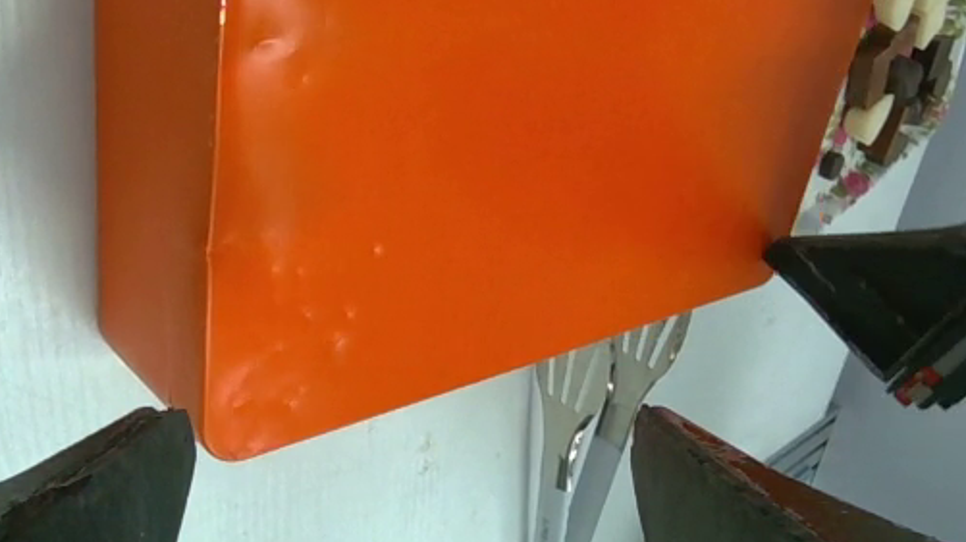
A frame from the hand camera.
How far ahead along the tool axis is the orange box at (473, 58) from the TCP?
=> 4.2 in
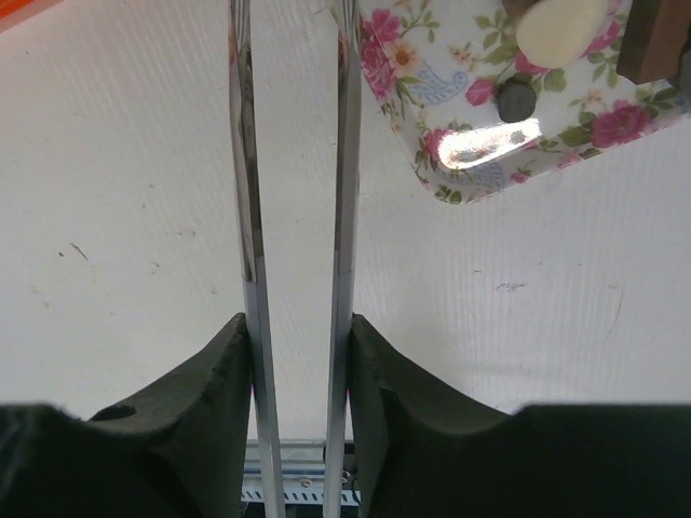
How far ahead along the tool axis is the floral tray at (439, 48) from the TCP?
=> 5.2 in
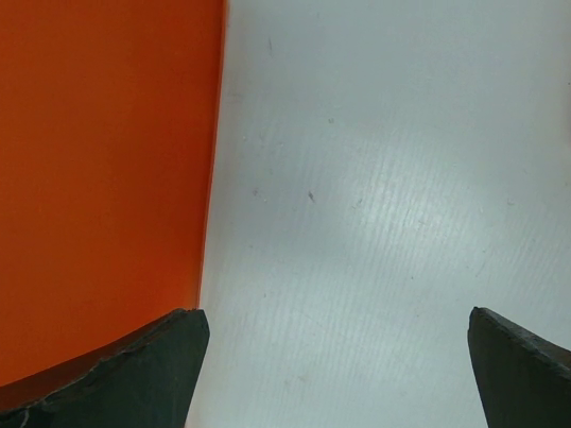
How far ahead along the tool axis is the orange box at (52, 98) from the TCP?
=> 6.0 in
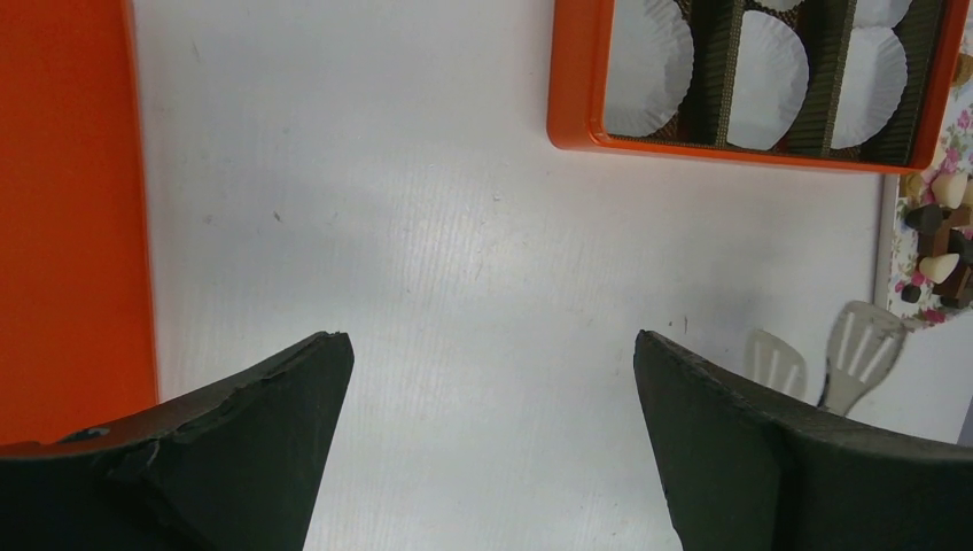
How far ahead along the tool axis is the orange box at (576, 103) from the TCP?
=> 7.4 in
